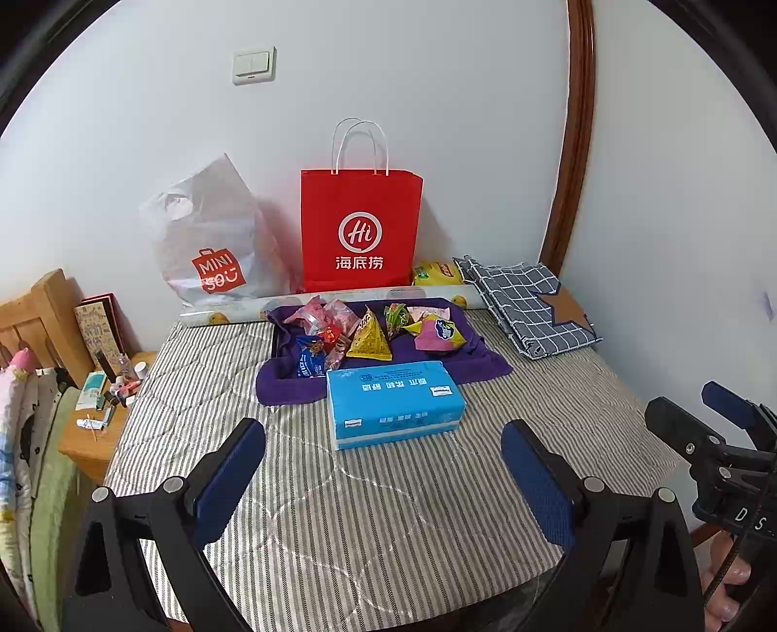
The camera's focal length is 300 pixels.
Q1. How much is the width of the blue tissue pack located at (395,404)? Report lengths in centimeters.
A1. approx. 9.4 cm

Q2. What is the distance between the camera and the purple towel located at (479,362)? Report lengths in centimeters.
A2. approx. 43.6 cm

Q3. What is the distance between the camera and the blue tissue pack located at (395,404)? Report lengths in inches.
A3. approx. 12.9 in

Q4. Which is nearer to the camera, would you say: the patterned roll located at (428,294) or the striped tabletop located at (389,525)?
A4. the striped tabletop

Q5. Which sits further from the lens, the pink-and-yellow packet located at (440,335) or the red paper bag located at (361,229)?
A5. the red paper bag

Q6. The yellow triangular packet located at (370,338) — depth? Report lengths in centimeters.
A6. approx. 46.9 cm

